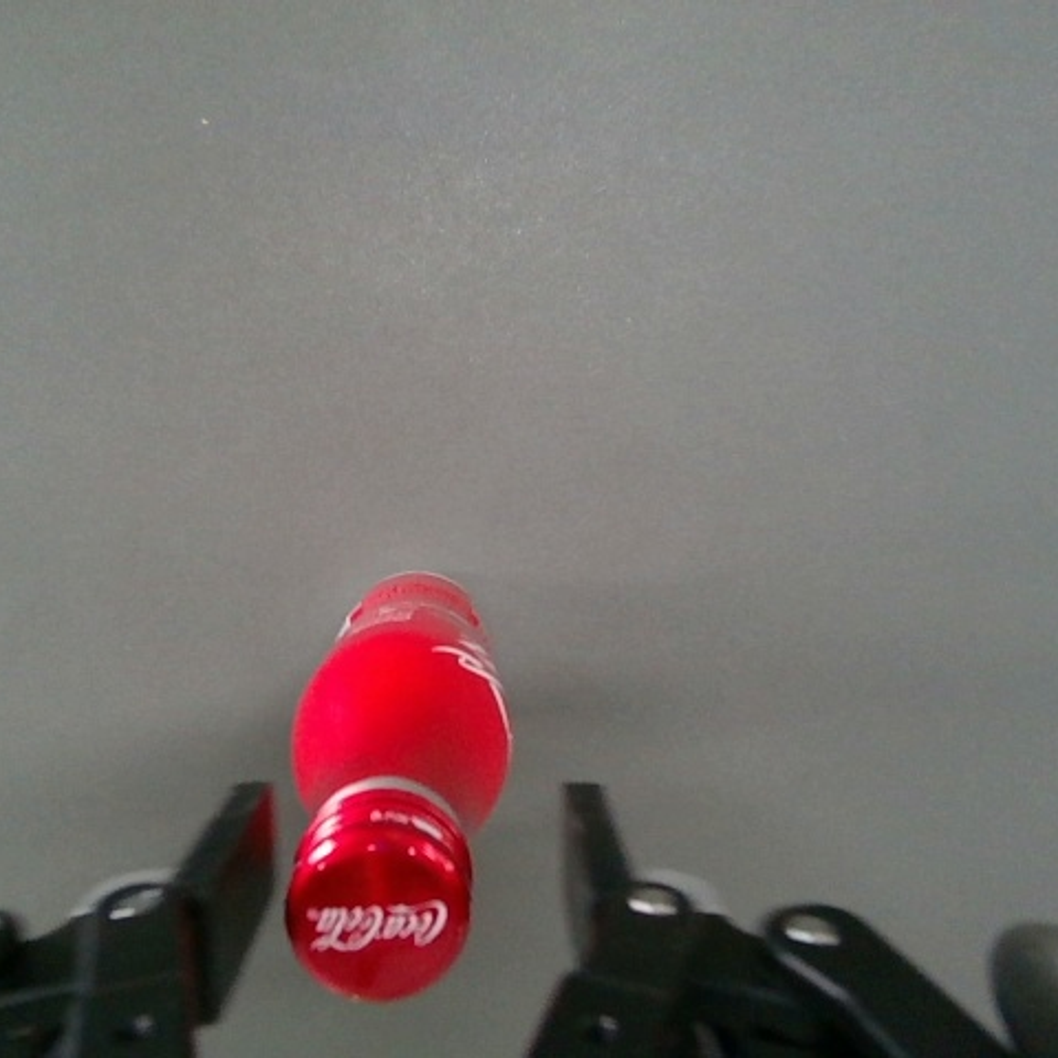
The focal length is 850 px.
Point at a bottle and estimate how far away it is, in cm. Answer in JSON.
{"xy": [402, 737], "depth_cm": 14.9}
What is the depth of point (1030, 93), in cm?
29.9
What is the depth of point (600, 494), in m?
0.31
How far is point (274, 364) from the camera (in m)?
0.30
